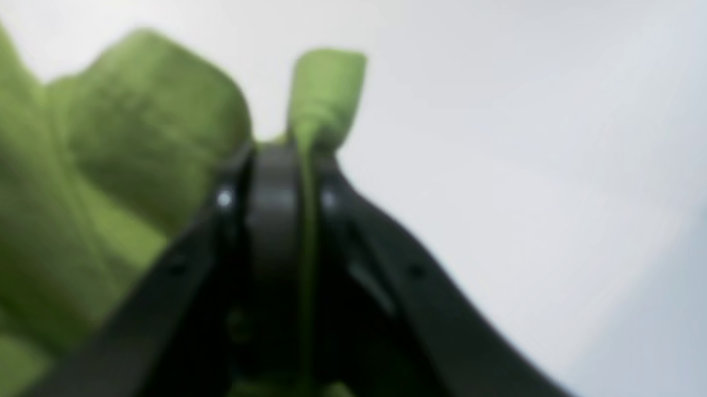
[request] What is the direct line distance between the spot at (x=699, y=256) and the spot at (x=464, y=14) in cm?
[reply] ~16.0cm
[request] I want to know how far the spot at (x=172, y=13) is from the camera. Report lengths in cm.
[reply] ~23.9cm
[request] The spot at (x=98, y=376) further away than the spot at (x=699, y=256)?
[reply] no
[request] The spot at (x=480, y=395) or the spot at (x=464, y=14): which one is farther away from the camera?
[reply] the spot at (x=464, y=14)
